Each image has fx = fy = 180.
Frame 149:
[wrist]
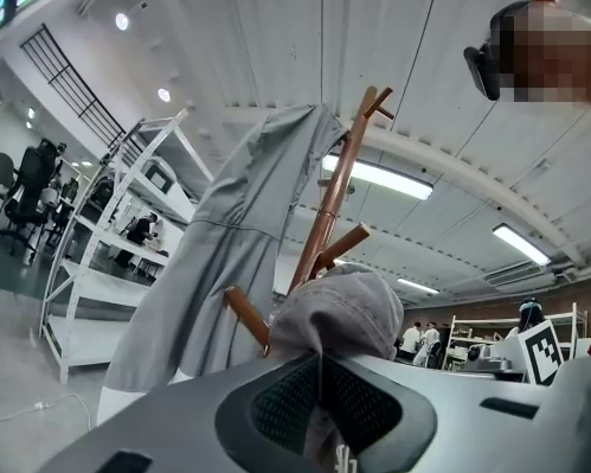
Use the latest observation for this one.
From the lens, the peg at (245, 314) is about 19.8 centimeters away.
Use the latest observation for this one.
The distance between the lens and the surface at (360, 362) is 8.0 centimeters.
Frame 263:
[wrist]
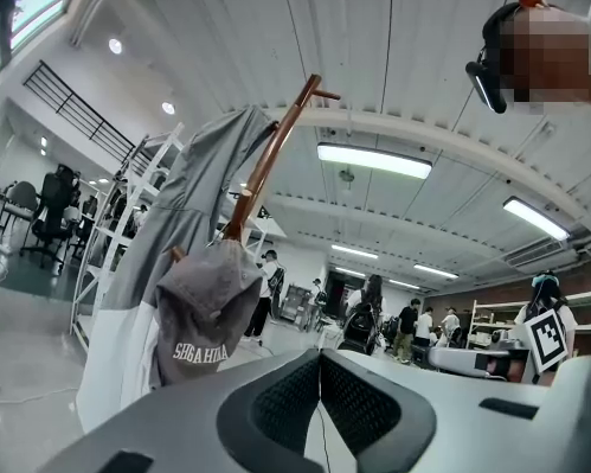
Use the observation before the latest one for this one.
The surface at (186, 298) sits 16.2 centimeters from the camera.
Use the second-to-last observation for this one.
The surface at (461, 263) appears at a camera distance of 266.7 centimeters.
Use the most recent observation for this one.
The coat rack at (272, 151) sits 38.9 centimeters from the camera.
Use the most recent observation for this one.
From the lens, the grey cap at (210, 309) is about 21.5 centimeters away.
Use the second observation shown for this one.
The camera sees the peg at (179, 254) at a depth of 29.8 centimeters.
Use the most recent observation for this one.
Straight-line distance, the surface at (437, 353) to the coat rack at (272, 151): 47.2 centimeters.
